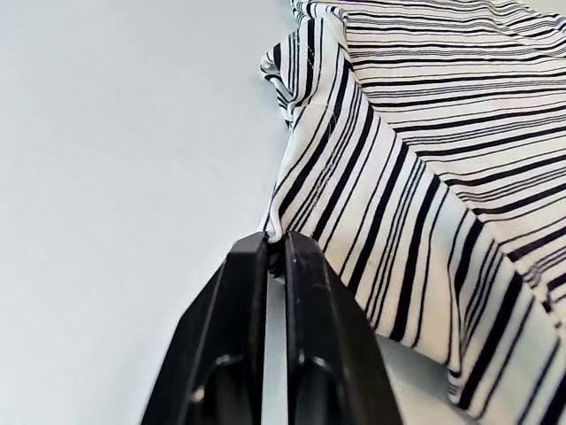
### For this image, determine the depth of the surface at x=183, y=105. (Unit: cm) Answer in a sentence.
The estimated depth of the surface at x=183, y=105 from the camera is 14.0 cm.

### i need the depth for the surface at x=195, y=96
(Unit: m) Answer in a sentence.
The camera sees the surface at x=195, y=96 at a depth of 0.144 m.

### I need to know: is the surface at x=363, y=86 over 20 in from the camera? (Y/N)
N

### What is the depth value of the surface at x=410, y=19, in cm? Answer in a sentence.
The camera is separated from the surface at x=410, y=19 by 21.5 cm.

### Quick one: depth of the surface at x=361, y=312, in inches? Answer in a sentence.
The surface at x=361, y=312 sits 2.4 in from the camera.

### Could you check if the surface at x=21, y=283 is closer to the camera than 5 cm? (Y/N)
N

